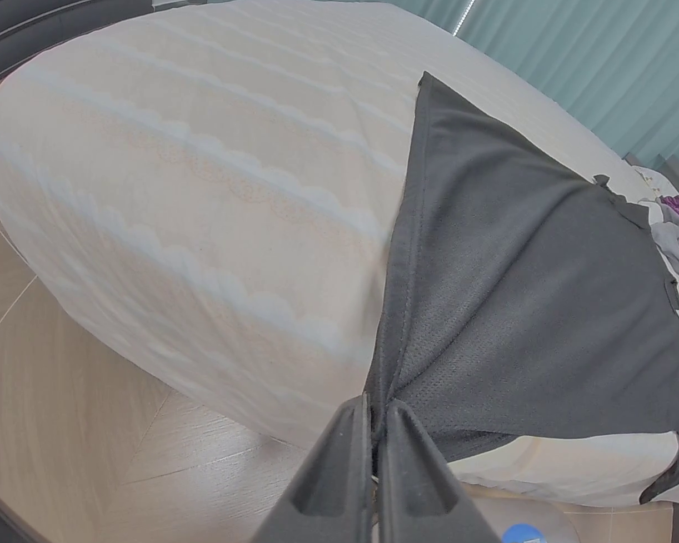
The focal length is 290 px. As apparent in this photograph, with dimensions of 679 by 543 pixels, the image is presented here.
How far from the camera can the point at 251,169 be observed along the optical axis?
0.180 m

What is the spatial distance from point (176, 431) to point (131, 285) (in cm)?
38.2

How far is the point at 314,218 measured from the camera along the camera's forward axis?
0.175 metres

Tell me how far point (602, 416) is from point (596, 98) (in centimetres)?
185.1

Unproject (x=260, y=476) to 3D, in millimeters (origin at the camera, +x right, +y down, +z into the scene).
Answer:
(-142, 349, 434)

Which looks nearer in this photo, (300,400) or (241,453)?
(300,400)

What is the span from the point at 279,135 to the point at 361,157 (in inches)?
2.58

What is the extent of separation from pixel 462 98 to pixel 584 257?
0.264 meters

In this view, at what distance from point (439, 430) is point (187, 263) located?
0.160 meters

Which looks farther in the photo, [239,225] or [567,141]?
[567,141]

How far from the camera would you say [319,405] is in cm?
19.2

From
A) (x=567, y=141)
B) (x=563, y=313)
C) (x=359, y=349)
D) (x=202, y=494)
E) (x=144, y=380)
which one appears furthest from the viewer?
(x=567, y=141)

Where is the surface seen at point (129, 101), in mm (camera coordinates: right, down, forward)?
(-169, -129, 180)

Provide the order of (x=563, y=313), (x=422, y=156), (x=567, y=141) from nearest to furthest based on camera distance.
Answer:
(x=563, y=313), (x=422, y=156), (x=567, y=141)

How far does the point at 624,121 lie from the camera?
1.047 metres

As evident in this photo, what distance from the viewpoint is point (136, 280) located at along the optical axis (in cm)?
17.3

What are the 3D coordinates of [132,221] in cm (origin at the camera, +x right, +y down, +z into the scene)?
(-12.5, -2.8, 15.4)

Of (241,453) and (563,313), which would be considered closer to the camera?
(563,313)

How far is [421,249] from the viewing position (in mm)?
174

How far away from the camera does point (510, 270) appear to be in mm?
187

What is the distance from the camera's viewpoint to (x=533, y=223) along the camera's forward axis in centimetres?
21.6

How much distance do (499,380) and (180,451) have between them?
0.508m

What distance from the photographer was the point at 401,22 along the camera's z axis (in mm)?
709
